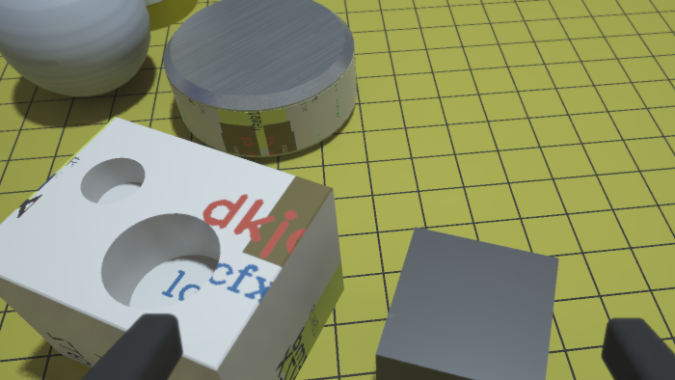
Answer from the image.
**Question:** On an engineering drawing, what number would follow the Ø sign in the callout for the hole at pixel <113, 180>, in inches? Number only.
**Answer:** 0.7

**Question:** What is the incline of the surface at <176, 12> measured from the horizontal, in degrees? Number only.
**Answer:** 90

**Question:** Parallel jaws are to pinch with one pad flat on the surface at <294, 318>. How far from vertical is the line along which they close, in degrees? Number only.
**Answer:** 90

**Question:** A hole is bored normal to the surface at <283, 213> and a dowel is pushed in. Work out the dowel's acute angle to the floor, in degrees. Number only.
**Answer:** 90

